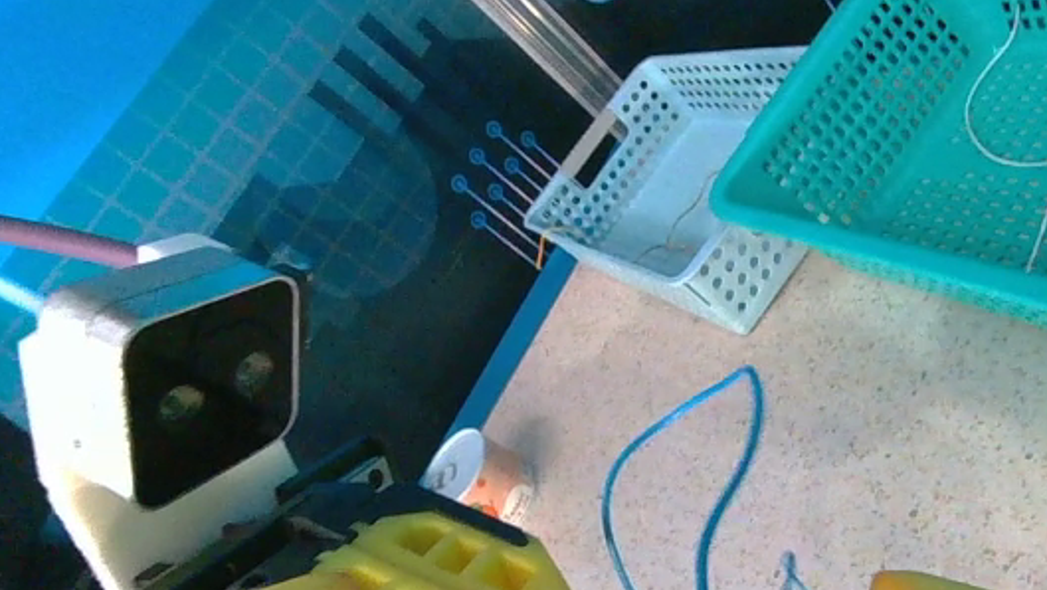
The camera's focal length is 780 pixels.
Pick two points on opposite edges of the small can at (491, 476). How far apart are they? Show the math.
Real size ~ 9.1 cm
Edge pixels: (437, 453), (533, 494)
Apparent size = sqrt((533 - 437)**2 + (494 - 453)**2) = 104 px
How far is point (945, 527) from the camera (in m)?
0.39
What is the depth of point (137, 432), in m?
0.15
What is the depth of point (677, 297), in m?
0.59
